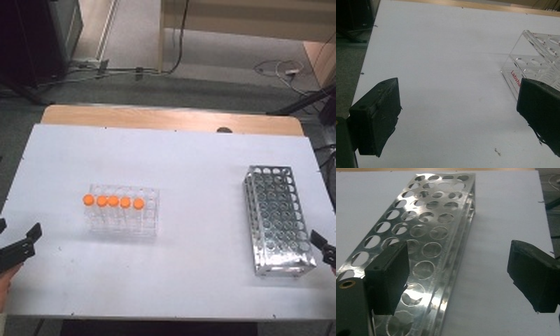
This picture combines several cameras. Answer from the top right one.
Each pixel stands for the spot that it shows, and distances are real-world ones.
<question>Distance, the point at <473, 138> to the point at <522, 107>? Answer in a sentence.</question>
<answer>A straight line from the point at <473, 138> to the point at <522, 107> would be 8.3 centimeters long.</answer>
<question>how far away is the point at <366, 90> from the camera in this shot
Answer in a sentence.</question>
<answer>In this image, the depth of the point at <366, 90> is roughly 18.0 centimeters.</answer>
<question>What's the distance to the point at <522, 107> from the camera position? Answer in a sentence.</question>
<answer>The distance from the camera to the point at <522, 107> is 9.7 centimeters.</answer>
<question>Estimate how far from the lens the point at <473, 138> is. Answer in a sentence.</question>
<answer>Relative to the camera, the point at <473, 138> sits at a depth of 16.6 centimeters.</answer>
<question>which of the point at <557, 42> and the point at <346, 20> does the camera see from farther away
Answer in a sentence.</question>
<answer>Between the point at <557, 42> and the point at <346, 20>, the greater distance from the camera belongs to the point at <346, 20>.</answer>
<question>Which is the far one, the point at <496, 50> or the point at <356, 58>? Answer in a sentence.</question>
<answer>Seen from the camera, of the point at <496, 50> and the point at <356, 58> the further one is the point at <356, 58>.</answer>
